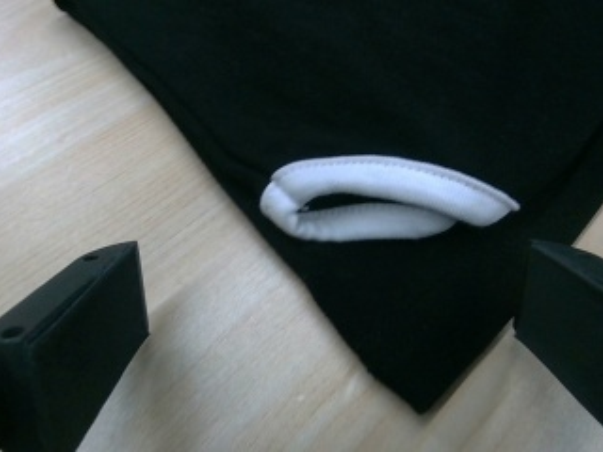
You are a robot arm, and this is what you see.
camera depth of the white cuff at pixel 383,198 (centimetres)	10
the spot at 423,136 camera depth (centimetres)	13
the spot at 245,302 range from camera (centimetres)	11
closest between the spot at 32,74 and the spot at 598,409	spot at 598,409
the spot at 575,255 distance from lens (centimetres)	8
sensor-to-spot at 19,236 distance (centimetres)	12
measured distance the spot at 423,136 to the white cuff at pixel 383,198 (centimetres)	4
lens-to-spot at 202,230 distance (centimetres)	12
